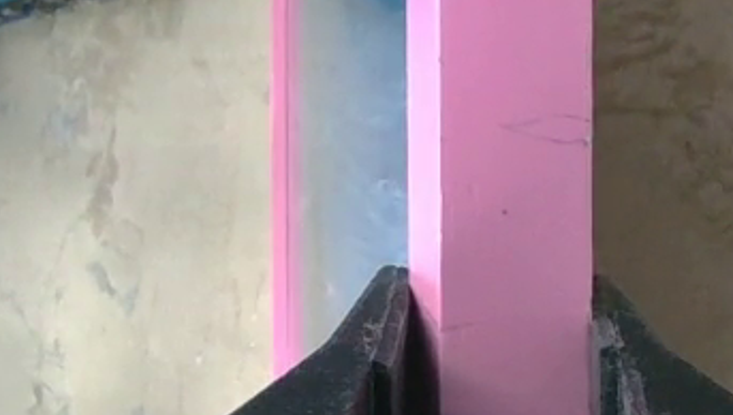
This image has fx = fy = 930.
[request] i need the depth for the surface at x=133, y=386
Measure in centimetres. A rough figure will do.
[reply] The depth is 59 centimeters.
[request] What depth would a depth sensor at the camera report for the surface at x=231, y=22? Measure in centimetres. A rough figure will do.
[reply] Roughly 50 centimeters.
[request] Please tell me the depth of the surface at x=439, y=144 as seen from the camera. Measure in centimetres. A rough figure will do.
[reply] The depth is 11 centimeters.
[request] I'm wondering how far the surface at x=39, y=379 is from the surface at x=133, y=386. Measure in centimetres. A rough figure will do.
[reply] I'd say 15 centimeters.
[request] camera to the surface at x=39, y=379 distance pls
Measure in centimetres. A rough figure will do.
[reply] Close to 71 centimeters.
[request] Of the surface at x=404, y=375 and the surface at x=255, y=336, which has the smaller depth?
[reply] The surface at x=404, y=375 sits closer.
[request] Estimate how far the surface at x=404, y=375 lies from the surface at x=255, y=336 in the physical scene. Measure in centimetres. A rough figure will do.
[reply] 38 centimeters
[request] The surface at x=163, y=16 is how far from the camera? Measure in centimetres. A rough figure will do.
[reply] It's 55 centimeters away.
